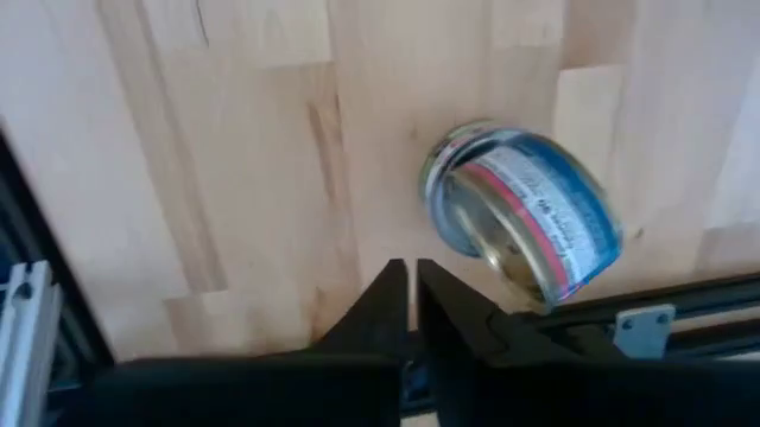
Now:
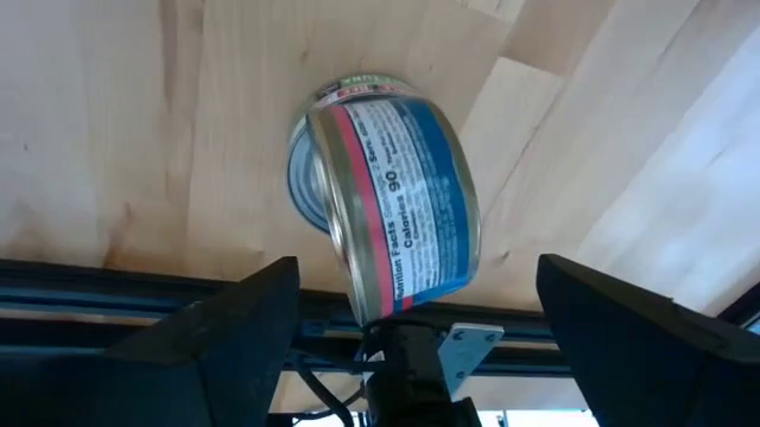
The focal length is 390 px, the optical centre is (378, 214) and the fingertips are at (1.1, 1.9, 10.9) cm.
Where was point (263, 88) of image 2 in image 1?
[392, 165]
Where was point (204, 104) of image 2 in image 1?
[354, 192]
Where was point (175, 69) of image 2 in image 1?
[330, 174]
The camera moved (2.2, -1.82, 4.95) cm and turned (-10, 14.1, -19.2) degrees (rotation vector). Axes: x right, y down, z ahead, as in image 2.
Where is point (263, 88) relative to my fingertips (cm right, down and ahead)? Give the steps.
Match in image 1: (392, 165)
Lens distortion: small
With the camera's turn undone = (392, 165) rotated by (10, -14.1, 19.2) degrees = (323, 84)
Disparity in x = 323 − 263 = 60 px
Pixels from centre = 323 − 378 = -55 px
Depth = (focal length × move right − pixels from centre × move ahead) ÷ disparity = (390 × 2.2 − (-55) × 4.95) ÷ 60 = (858 − (-272.25)) ÷ 60 = 1130.25 ÷ 60 = 18.8 cm
Right of the camera = (x − centre x) × depth ÷ focal length = (263 − 378) × 18.8 ÷ 390 = -5.5 cm
Down from the camera = (y − centre y) × depth ÷ focal length = (88 − 214) × 18.8 ÷ 390 = -6.1 cm
From the fingertips = (right, down, depth) − fingertips = (-5.5, -6.1, 18.8) − (1.1, 1.9, 10.9) = (-6.6, -8.0, 7.9) cm
Between the fingers? no
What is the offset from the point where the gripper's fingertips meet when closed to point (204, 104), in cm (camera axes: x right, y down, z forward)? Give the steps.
Match in image 1: (354, 192)
Lens distortion: small
With the camera's turn undone = (354, 192) rotated by (10, -14.1, 19.2) degrees = (275, 97)
Disparity in x = 275 − 204 = 71 px
Pixels from centre = 275 − 378 = -103 px
Depth = (focal length × move right − pixels from centre × move ahead) ÷ disparity = (390 × 2.2 − (-103) × 4.95) ÷ 71 = (858 − (-509.85)) ÷ 71 = 1367.85 ÷ 71 = 19.3 cm
Right of the camera = (x − centre x) × depth ÷ focal length = (204 − 378) × 19.3 ÷ 390 = -8.6 cm
Down from the camera = (y − centre y) × depth ÷ focal length = (104 − 214) × 19.3 ÷ 390 = -5.4 cm
From the fingertips = (right, down, depth) − fingertips = (-8.6, -5.4, 19.3) − (1.1, 1.9, 10.9) = (-9.7, -7.3, 8.4) cm
Between the fingers? no
